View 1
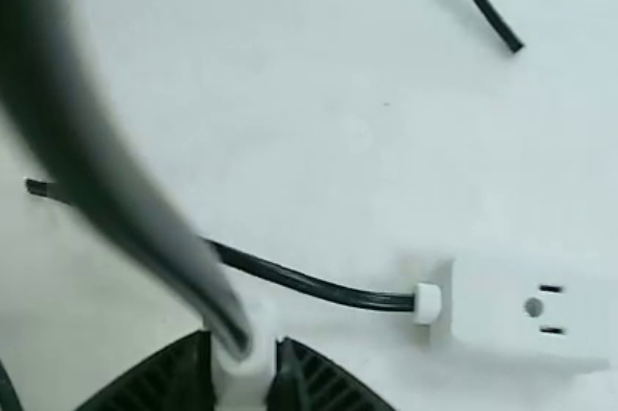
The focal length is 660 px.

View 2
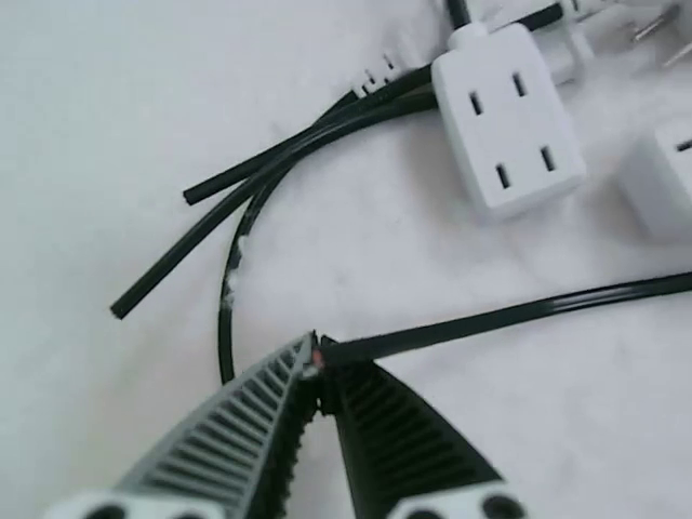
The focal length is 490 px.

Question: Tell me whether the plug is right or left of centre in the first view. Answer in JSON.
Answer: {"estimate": "right"}

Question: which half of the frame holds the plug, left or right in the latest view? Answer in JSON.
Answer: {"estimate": "right"}

